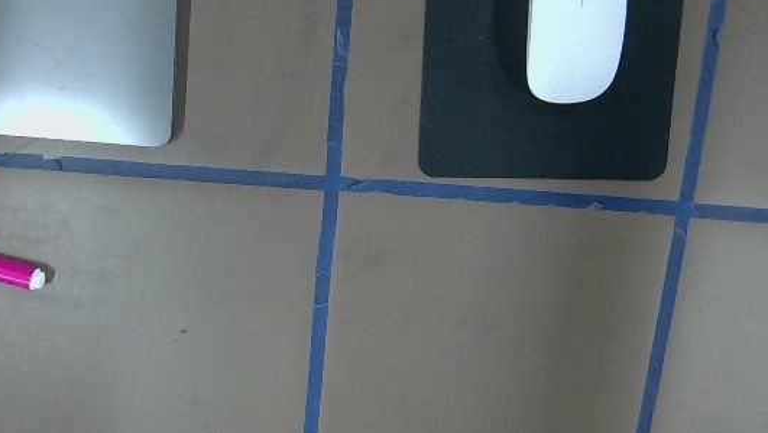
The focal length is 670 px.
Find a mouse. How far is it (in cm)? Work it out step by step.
Position in the image: (576, 20)
Opposite edges: (530, 6), (625, 11)
Apparent size = √((625 - 530)² + (11 - 6)²) = 95 px
Actual size ≈ 5.9 cm
Depth = focal length · actual size / apparent size = 670 · 5.9 / 95 = 41.6 cm
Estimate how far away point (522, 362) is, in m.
0.470
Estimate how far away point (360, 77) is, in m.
0.432
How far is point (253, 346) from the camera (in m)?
0.465
